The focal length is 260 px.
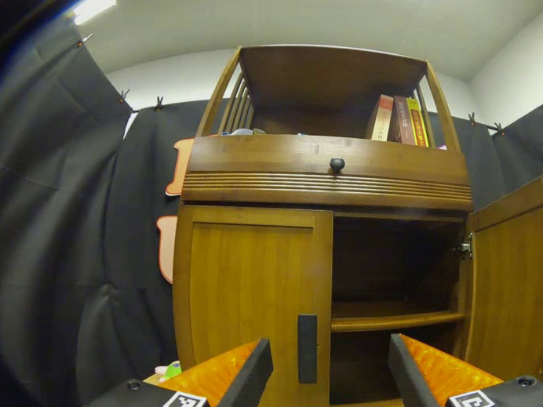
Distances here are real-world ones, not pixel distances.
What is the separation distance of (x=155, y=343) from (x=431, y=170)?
1.259 metres

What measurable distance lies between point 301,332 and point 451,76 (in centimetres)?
262.0

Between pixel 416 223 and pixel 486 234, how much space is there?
14.8 centimetres

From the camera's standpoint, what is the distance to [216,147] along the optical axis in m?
0.485

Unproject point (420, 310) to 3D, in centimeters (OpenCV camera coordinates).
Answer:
(30.6, 25.7, 41.7)

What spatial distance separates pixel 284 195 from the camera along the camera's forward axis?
1.393 feet

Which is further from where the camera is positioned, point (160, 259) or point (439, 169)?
point (160, 259)

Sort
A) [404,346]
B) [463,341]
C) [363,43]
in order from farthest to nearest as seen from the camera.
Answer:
[363,43] → [463,341] → [404,346]

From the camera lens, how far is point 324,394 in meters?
0.320

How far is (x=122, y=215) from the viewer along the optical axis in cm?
98.6

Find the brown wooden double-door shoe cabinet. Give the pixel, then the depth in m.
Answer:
[329,254], 0.392 m

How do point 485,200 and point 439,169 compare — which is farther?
point 485,200

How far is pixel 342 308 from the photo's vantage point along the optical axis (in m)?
0.500

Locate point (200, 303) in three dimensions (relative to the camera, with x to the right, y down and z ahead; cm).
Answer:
(-13.2, 19.0, 39.2)

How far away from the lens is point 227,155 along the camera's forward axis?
1.550 ft

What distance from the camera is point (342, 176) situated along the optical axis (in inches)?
16.67

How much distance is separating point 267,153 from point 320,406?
555 millimetres

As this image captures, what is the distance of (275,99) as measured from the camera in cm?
88.3
